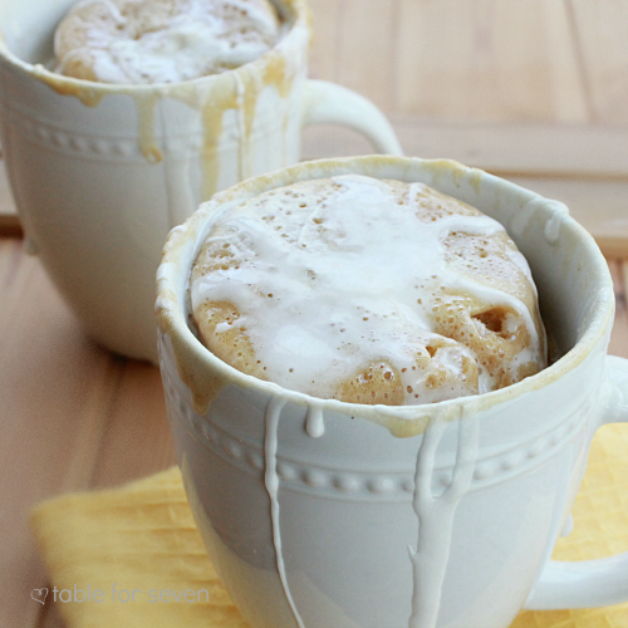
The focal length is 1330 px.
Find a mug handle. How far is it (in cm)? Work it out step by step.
Position in the image: (349, 114)
Opposite edges: (305, 89), (402, 150)
Size in pixels = sqrt((402 - 305)^2 + (150 - 89)^2) = 115 px
Real size ≈ 3.3 cm
Distance = focal length * real size / size in pixels = 1330 * 3.3 / 115 = 38.2 cm
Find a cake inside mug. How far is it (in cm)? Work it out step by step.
Position in the image: (368, 293)
Opposite edges: (192, 268), (539, 318)
Size in pixels = sqrt((539 - 192)^2 + (318 - 268)^2) = 351 px
Real size ≈ 7.2 cm
Distance = focal length * real size / size in pixels = 1330 * 7.2 / 351 = 27.3 cm
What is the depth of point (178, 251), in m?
0.281
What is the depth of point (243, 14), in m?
0.378
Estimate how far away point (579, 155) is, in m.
0.476
